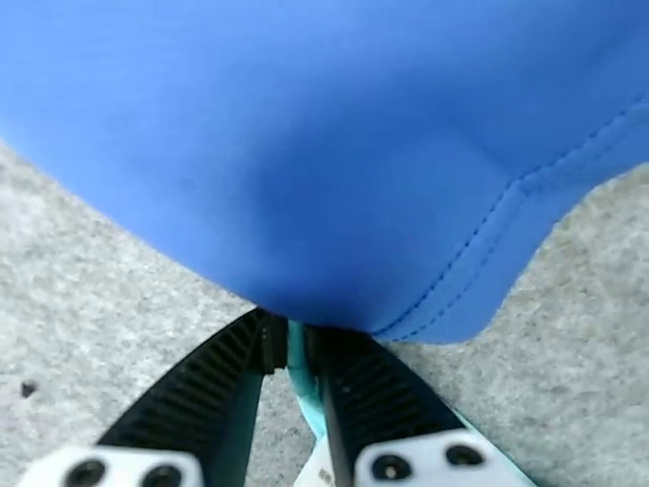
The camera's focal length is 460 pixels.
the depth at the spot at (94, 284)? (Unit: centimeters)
11.1cm.
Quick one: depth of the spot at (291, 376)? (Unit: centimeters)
12.0cm.
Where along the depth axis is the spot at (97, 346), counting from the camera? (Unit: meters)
0.122m.
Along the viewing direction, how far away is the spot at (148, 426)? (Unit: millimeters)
82mm.
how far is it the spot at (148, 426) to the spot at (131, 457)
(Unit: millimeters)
9mm.
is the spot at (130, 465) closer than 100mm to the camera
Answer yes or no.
Yes.
